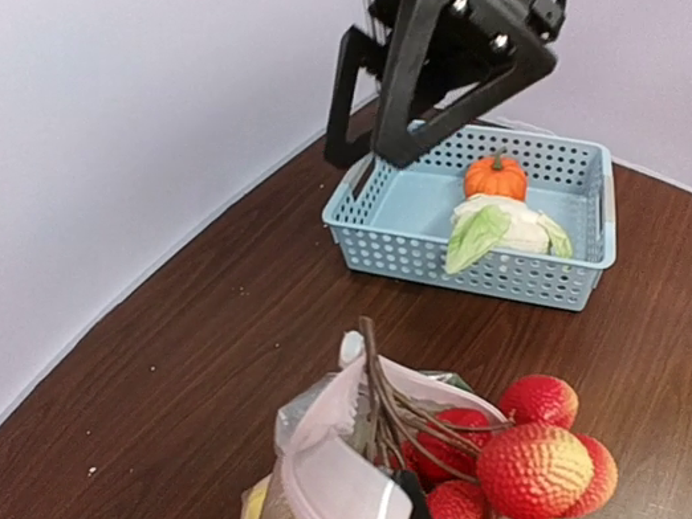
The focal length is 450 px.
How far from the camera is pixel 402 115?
6.00 inches

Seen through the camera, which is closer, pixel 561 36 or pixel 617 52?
pixel 617 52

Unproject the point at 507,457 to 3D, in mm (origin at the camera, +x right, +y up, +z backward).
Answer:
(52, -65, -130)

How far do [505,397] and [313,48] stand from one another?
65.6 cm

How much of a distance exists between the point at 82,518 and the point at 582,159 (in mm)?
704

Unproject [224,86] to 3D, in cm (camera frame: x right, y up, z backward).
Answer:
(-17.8, 24.7, -59.6)

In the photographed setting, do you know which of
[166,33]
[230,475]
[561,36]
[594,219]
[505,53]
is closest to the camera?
[505,53]

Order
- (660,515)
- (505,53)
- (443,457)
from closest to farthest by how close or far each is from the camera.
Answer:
(505,53)
(443,457)
(660,515)

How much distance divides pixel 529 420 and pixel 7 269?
57.1cm

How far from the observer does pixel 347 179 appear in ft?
1.639

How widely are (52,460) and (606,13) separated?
0.906 metres

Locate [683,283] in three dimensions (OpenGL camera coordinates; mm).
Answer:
(382, -29, -406)

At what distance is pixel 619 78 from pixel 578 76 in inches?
2.58

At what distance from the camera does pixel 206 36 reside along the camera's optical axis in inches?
21.27

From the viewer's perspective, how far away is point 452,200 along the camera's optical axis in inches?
22.19

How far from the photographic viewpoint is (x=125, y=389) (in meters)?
0.462

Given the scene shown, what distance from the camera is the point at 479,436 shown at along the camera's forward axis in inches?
6.72

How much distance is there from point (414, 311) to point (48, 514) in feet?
1.548

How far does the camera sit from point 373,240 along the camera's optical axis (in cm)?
45.3

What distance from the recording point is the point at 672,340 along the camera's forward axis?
366mm

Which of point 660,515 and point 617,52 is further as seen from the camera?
point 617,52

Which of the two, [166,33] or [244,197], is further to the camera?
[244,197]

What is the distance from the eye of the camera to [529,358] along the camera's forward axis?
0.396m
